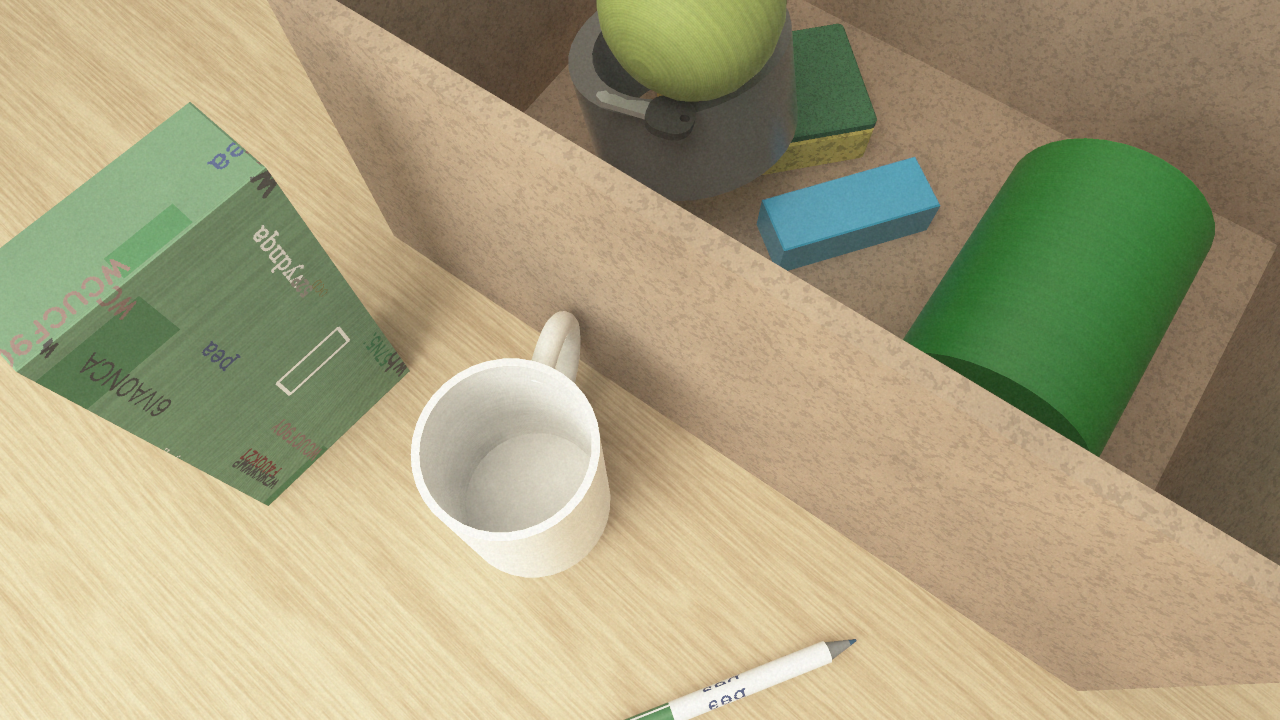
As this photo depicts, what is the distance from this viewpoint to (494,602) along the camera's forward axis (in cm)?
38.3

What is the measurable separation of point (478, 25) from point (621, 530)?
23.7cm

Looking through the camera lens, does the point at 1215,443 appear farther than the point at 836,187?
No

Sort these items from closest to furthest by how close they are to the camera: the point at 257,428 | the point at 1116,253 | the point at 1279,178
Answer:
1. the point at 1116,253
2. the point at 257,428
3. the point at 1279,178

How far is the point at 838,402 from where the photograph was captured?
280mm

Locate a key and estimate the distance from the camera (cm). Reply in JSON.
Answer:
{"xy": [655, 114], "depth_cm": 34.5}

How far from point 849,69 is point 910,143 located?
0.176 ft

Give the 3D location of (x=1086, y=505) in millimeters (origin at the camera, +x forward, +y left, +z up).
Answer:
(235, -120, -39)

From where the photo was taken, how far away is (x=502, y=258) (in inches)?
14.65

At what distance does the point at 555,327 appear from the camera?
13.66 inches

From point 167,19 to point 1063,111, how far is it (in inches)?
19.68

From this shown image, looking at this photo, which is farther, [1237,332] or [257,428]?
[1237,332]

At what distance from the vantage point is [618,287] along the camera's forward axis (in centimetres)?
31.7

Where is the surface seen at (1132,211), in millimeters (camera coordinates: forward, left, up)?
(322, -181, 55)

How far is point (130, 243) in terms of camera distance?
254 millimetres

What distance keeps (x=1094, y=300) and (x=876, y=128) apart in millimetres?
194

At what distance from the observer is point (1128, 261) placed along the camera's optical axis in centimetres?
31.6

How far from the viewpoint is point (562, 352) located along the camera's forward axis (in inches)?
15.16
